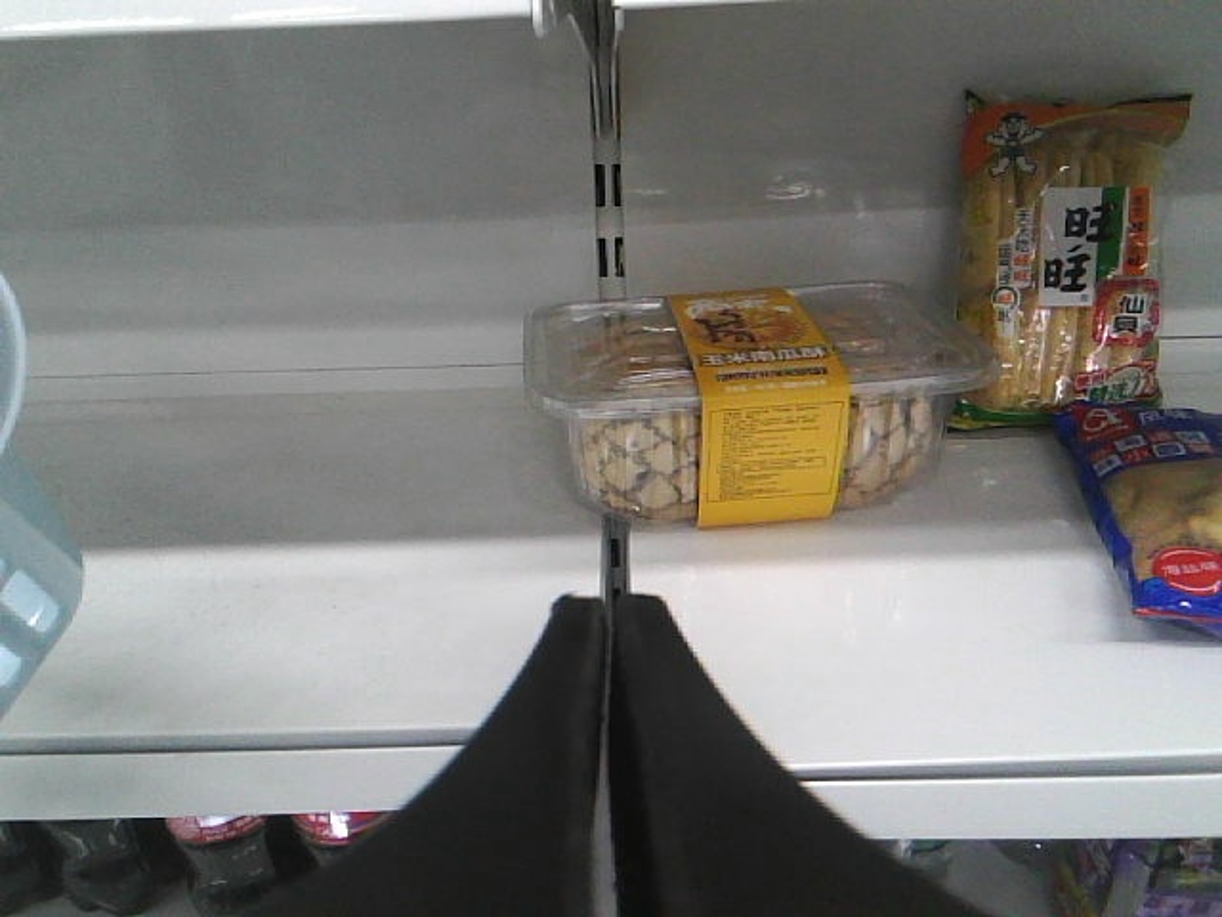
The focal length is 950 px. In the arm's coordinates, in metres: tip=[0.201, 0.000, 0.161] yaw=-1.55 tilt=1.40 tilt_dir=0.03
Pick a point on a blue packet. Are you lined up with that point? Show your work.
Blue packet: pixel (1156, 505)
Going straight down, the gripper lands: below the picture
Gap right in the picture ≈ 0.252 m
Gap up in the picture ≈ 0.281 m
Picture right, in the arm's axes = (cos(yaw), sin(yaw)) = (cos(-1.55), sin(-1.55)) = (0.021, -1.000)
Picture up, in the arm's axes = (-sin(yaw), cos(yaw)) = (1.000, 0.021)
Move = gap right × picture right + gap up × picture up = 0.252 × (0.021, -1.000) + 0.281 × (1.000, 0.021) = (0.286, -0.246) m
Goal = tip + move = (0.201, 0.000) + (0.286, -0.246) = (0.487, -0.246) m
Length of the move = √(0.286² + (-0.246)²) = 0.377 m
Lined up (within 0.02 m)? 0.377 ≥ 0.02, so no
